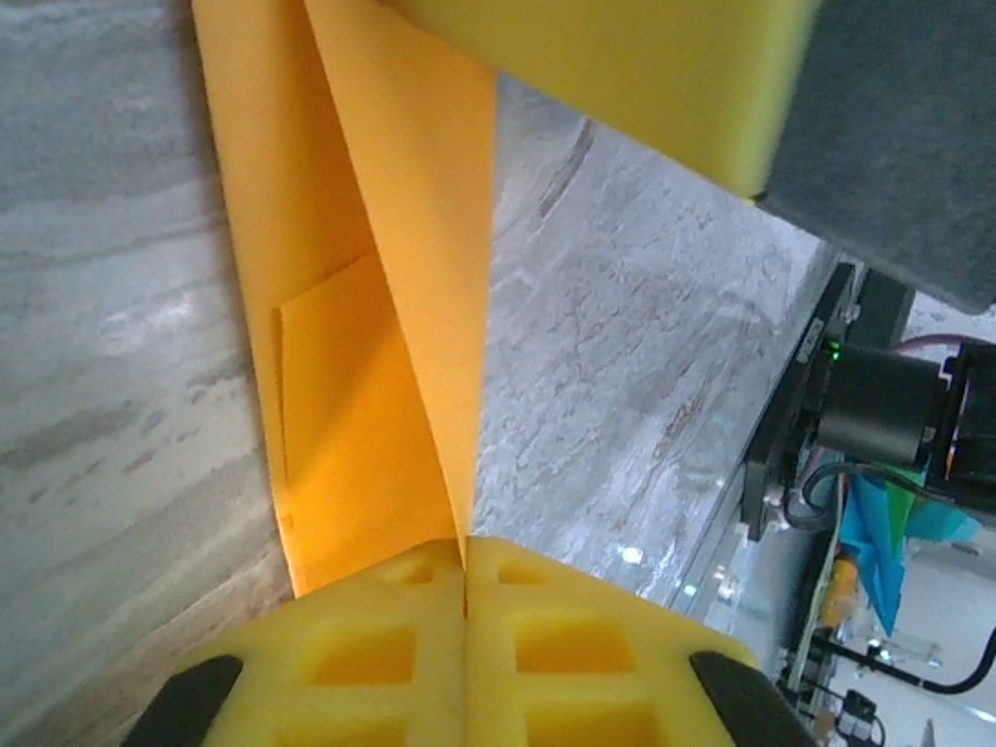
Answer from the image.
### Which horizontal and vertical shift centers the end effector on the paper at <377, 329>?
Shift 10mm left and 31mm up.

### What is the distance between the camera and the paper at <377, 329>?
Around 90mm.

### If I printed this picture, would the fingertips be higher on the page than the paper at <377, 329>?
No.

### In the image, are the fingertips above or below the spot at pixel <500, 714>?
The fingertips appear above the spot at pixel <500, 714> in the image.

